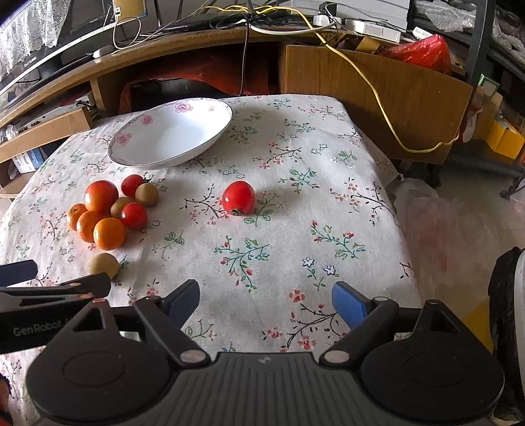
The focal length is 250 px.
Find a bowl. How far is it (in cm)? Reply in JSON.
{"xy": [171, 133], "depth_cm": 33.2}
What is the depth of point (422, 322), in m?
0.07
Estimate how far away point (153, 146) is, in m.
0.31
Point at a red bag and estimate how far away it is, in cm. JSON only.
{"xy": [420, 52], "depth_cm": 30.1}
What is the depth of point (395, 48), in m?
0.31
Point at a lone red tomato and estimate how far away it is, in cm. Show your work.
Position in the image: (239, 197)
Edge pixels: (220, 198), (255, 198)
Size in pixels = 255 − 220 = 35 px
Real size ≈ 3.2 cm
Depth = focal length × real size / size in pixels = 250 × 3.2 / 35 = 22.9 cm
